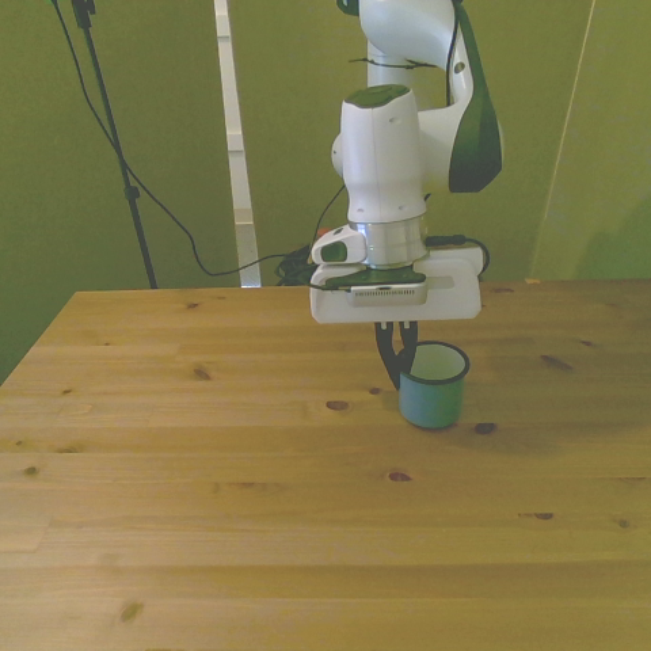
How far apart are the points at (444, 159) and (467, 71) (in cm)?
12.1
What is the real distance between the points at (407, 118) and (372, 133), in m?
0.039
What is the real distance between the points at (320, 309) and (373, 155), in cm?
19.6
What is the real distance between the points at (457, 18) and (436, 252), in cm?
29.9
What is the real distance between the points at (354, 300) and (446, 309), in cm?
10.7
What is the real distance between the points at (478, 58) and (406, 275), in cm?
27.5
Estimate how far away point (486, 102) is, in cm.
60.1
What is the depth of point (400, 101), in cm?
52.8
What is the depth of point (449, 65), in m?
0.648
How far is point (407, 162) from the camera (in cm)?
54.1
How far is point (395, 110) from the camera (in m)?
0.524
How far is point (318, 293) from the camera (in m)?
0.639
